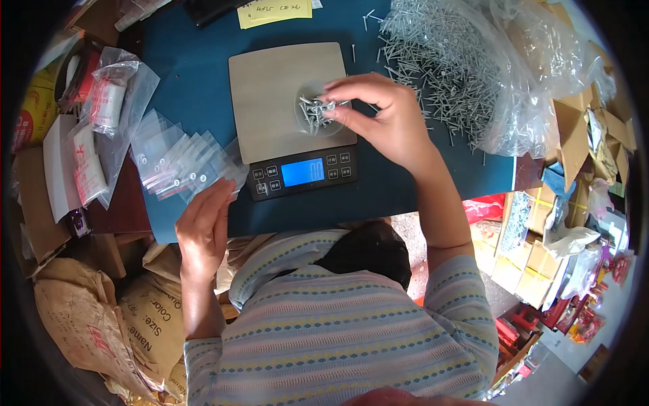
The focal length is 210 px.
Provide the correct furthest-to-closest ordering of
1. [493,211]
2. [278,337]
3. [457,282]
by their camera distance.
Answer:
[493,211]
[457,282]
[278,337]

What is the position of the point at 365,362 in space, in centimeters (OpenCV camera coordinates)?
(4.1, 16.3, 16.1)

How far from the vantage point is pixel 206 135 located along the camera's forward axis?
262mm

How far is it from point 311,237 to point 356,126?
203mm

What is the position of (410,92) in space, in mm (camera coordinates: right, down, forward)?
(78, -100, 160)

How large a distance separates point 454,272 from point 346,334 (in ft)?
0.564

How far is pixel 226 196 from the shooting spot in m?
0.213

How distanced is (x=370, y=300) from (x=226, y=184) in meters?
0.218

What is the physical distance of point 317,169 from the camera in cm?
29.8

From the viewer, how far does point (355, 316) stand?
21.0 cm

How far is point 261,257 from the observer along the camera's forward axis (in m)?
0.324

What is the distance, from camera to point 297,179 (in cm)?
29.6

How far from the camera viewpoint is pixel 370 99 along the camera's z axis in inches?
6.73

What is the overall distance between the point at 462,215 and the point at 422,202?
0.069 m

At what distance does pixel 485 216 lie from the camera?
0.613m

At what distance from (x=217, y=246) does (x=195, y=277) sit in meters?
0.057

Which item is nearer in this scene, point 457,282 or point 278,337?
point 278,337

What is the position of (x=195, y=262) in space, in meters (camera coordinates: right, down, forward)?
(-0.150, 0.070, 0.201)

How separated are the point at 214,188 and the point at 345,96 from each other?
0.175 m

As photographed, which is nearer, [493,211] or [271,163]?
[271,163]

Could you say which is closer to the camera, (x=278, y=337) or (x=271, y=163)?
(x=278, y=337)

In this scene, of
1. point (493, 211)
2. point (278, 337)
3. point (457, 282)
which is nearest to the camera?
point (278, 337)

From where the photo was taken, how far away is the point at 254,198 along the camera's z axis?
0.969ft
